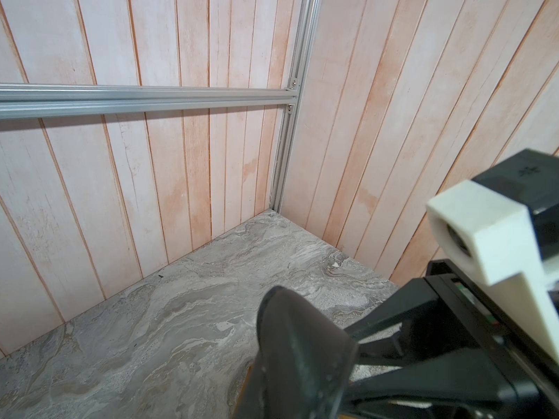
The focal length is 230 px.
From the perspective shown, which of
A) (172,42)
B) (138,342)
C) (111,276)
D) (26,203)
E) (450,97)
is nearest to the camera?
(26,203)

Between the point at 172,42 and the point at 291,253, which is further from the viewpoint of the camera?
the point at 291,253

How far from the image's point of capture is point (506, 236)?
8.5 cm

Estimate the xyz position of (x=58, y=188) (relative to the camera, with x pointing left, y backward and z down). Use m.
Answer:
(0.327, -0.350, -0.029)

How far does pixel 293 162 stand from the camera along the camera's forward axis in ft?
2.536

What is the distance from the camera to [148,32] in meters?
0.369

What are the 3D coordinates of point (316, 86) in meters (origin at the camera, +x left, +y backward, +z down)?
(-0.102, -0.656, -0.319)

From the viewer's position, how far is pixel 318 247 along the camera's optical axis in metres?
0.718

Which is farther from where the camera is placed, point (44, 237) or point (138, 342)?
point (138, 342)

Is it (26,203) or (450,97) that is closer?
(26,203)

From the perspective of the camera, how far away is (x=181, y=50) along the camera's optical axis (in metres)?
0.414

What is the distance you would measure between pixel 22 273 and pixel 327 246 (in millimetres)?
656

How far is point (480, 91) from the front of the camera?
47.8 cm

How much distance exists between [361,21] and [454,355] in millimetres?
659

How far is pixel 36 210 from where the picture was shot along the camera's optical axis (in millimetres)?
338

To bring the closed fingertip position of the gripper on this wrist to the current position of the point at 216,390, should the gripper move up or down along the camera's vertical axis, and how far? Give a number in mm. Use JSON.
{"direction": "down", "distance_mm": 231}

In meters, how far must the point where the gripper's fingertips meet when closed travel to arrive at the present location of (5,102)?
0.373

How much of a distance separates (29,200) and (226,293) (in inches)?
14.25

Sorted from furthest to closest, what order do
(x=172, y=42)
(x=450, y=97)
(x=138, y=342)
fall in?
1. (x=450, y=97)
2. (x=138, y=342)
3. (x=172, y=42)

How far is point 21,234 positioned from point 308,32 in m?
0.689

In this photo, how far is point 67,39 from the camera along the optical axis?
30.4 cm

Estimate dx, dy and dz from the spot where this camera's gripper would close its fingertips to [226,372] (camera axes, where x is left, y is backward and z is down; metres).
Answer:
(0.094, -0.315, 0.218)

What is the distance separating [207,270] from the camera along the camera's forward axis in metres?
0.580

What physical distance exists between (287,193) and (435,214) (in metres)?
0.719

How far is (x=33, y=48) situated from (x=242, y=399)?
42.3cm

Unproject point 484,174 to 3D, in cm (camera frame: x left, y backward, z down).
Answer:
(-9.5, -10.9, -1.5)

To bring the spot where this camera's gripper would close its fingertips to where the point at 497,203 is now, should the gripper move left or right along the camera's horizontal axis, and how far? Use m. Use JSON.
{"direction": "right", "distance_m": 0.084}
